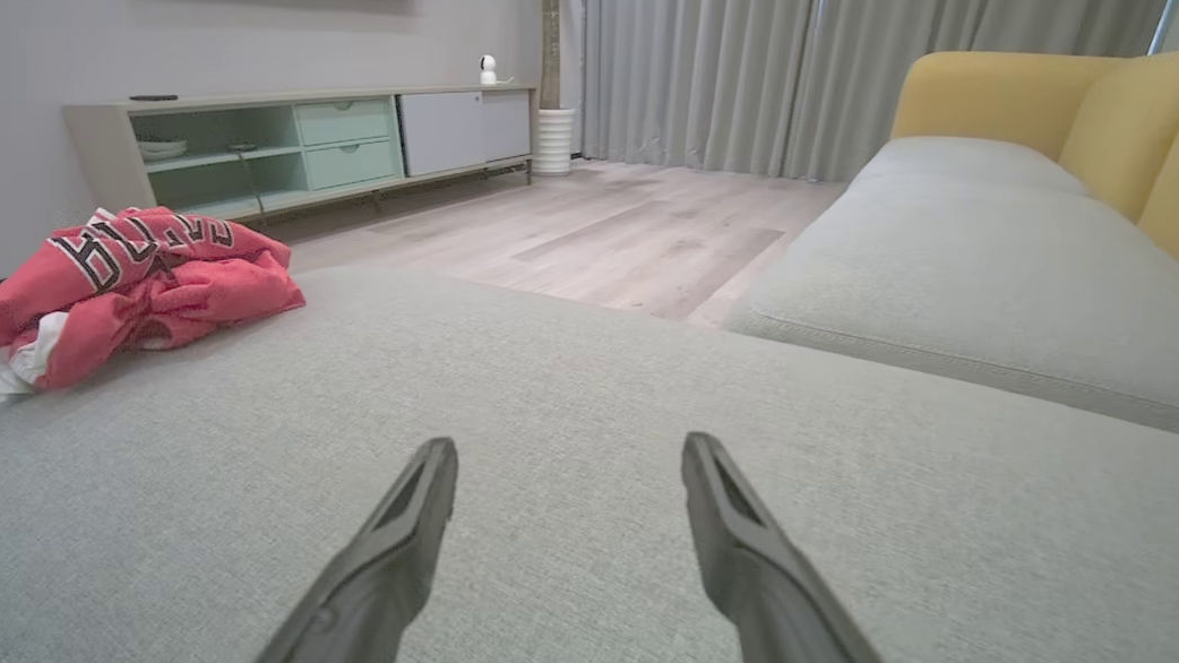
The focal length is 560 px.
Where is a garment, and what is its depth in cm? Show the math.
Position in the image: (131, 289)
Opposite edges: (89, 218), (134, 348)
Size in pixels = √((134 - 89)² + (348 - 218)²) = 138 px
Physical size ≈ 9.7 cm
Distance = focal length × physical size / size in pixels = 560 × 9.7 / 138 = 39.4 cm
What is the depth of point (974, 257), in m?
0.665
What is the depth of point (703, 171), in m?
3.580
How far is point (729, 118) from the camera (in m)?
3.400
